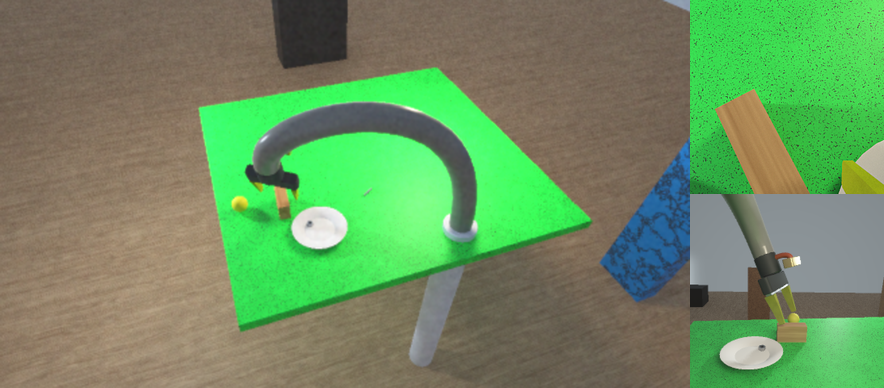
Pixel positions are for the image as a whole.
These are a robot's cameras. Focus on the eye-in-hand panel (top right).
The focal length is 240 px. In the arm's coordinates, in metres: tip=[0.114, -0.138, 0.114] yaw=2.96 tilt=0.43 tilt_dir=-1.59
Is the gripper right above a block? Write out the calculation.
Block: at (765, 160)
Going straight down, the gripper lands at: (760, 172)
Gap right in the picture ≈ 0.004 m
Gap up in the picture ≈ 0.008 m
Picture right, in the arm's axes = (cos(yaw), sin(yaw)) = (cos(2.96), sin(2.96)) = (-0.984, 0.181)
Picture up, in the arm's axes = (-sin(yaw), cos(yaw)) = (-0.181, -0.984)
Move = gap right * picture right + gap up * picture up = 0.004 * (-0.984, 0.181) + 0.008 * (-0.181, -0.984) = (-0.005, -0.007) m
Goal = tip + move = (0.114, -0.138) + (-0.005, -0.007) = (0.109, -0.145) m
Length of the move = sqrt((-0.005)^2 + (-0.007)^2) = 0.009 m
Lined up (within 0.02 m)? 0.009 < 0.02, so yes
